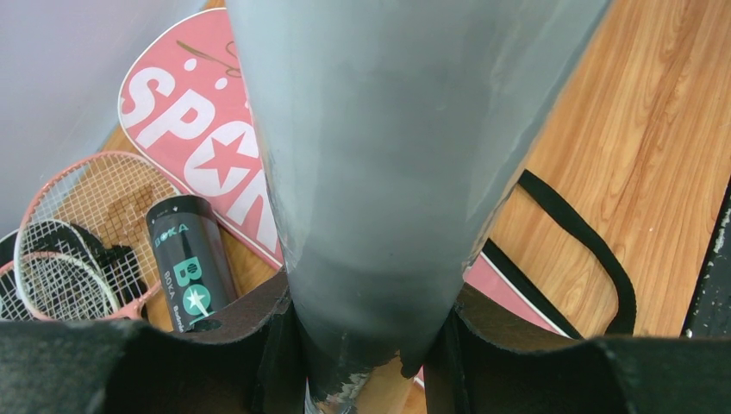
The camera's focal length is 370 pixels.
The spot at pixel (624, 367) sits 1.3 inches from the camera.
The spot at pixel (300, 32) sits 1.9 inches from the camera.
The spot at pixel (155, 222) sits 14.5 inches from the camera.
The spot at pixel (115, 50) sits 21.2 inches from the camera.
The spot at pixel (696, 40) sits 14.0 inches from the camera.
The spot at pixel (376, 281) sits 2.9 inches from the camera.
